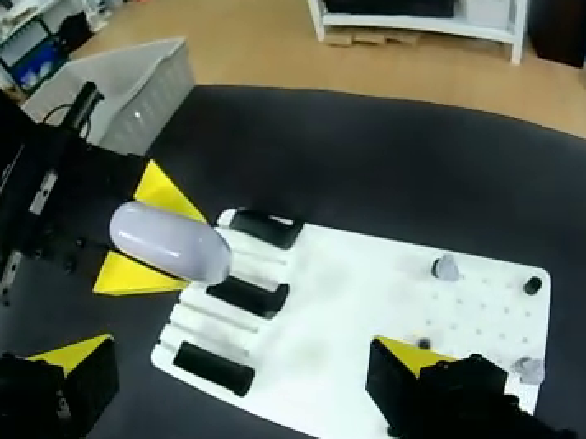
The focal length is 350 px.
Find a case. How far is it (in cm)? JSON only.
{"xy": [172, 240], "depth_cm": 12.8}
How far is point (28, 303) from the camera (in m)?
0.353
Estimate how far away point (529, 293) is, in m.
0.198
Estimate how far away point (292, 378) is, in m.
0.227
